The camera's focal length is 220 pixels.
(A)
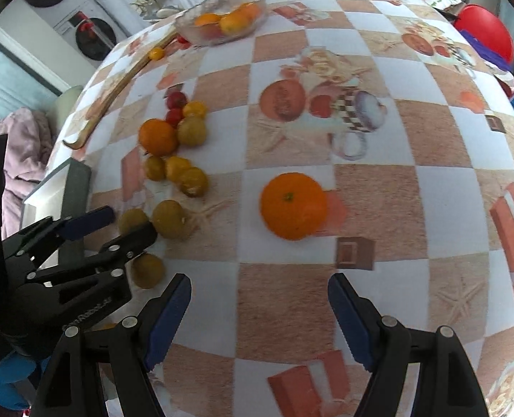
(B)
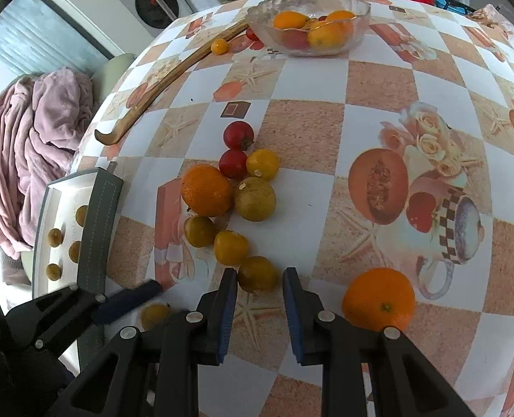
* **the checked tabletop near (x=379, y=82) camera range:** 5.8 in.
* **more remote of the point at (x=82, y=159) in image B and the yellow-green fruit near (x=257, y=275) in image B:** The point at (x=82, y=159) in image B.
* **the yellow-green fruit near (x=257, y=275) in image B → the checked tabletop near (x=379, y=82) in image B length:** 7.3 in.
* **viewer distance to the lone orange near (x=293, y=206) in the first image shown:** 4.5 in.
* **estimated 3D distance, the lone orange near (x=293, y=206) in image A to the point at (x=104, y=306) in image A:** 4.5 in.
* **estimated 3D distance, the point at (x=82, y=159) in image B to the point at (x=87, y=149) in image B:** 0.7 in.
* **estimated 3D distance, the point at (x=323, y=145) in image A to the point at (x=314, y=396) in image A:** 6.9 in.
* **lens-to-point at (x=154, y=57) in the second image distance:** 12.2 in.
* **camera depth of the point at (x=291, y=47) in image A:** 7.7 in.
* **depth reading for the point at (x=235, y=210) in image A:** 6.1 in.
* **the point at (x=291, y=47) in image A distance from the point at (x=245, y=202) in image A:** 7.3 in.
